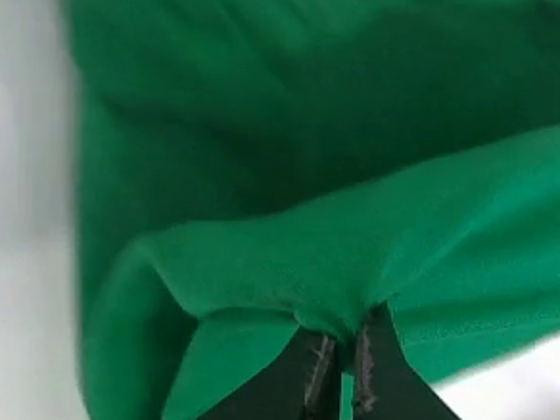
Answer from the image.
[INFO] camera range to the spot at 555,175: 16.9 centimeters
[INFO] the spot at 528,179 depth: 16.3 centimeters
[INFO] larger camera distance the spot at 223,330 or the spot at 388,279: The spot at 223,330
[INFO] farthest of the spot at 376,8 and the spot at 328,256: The spot at 376,8
[INFO] distance from camera to the spot at 137,344: 21.0 centimeters
[INFO] real distance the spot at 528,179 to the spot at 137,344: 11.3 centimeters
